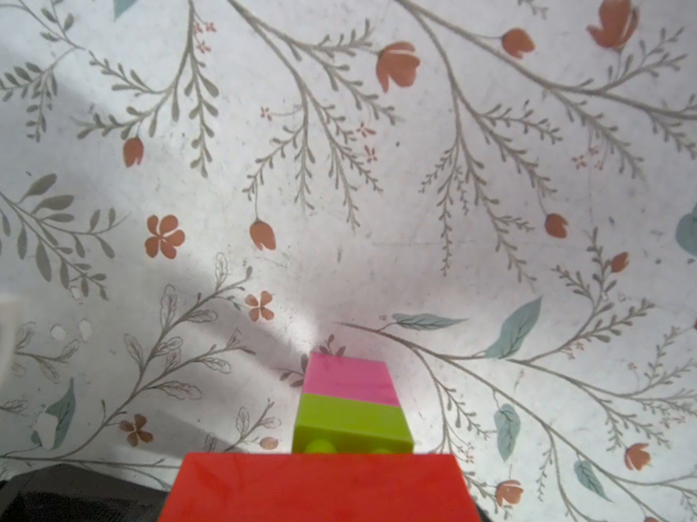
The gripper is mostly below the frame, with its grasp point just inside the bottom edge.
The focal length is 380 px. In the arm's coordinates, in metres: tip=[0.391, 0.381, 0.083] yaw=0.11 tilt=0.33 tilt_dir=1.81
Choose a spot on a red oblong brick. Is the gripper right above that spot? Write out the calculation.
Red oblong brick: at (320, 501)
Spot straight below the gripper: (320, 520)
Error right in the picture ~ 0.001 m
Error up in the picture ~ 0.017 m
Picture right, in the arm's axes = (cos(yaw), sin(yaw)) = (cos(0.11), sin(0.11)) = (0.994, 0.110)
Picture up, in the arm's axes = (-sin(yaw), cos(yaw)) = (-0.110, 0.994)
Move = error right * picture right + error up * picture up = 0.001 * (0.994, 0.110) + 0.017 * (-0.110, 0.994) = (-0.001, 0.017) m
Goal = tip + move = (0.391, 0.381) + (-0.001, 0.017) = (0.390, 0.398) m
Length of the move = sqrt((-0.001)**2 + 0.017**2) = 0.017 m
Lined up (within 0.02 m)? 0.017 < 0.02, so yes
